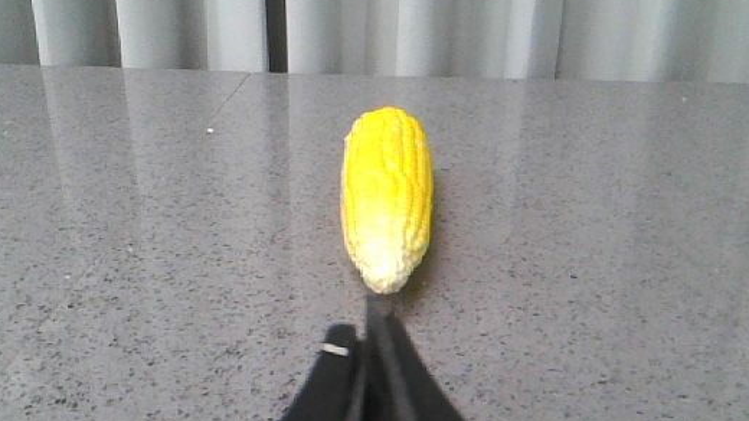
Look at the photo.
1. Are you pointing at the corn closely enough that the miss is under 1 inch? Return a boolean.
False
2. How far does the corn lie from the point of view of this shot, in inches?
13.6 inches
